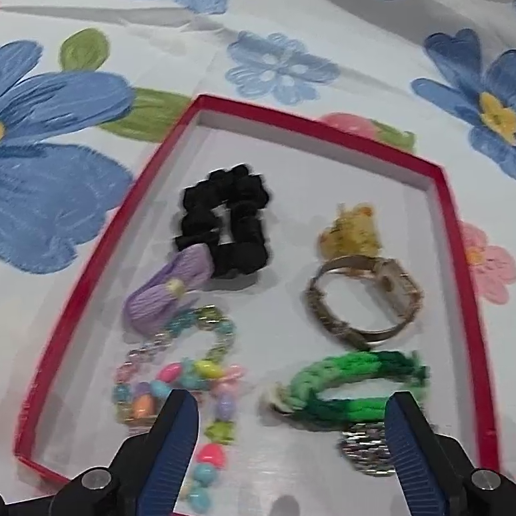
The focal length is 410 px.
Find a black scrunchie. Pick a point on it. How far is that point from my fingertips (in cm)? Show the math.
Where the fingertips would meet: pixel (290, 402), depth ≈ 13.1 cm
Black scrunchie: pixel (234, 189), depth ≈ 24.5 cm
Forward = object depth - fingertip depth = 24.5 - 13.1 = 11.4 cm
Right of the fingertips ≈ -3.4 cm
Down from the fingertips ≈ -10.0 cm
Distance = √(forward² + right² + down²) = √(11.4² + (-3.4)² + (-10.0)²) = 15.5 cm
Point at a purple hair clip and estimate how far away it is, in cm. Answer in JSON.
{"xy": [160, 297], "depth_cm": 18.3}
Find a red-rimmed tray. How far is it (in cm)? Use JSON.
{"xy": [285, 478], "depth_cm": 17.1}
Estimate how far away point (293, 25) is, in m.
0.381
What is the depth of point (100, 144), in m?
0.242
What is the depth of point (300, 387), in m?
0.184
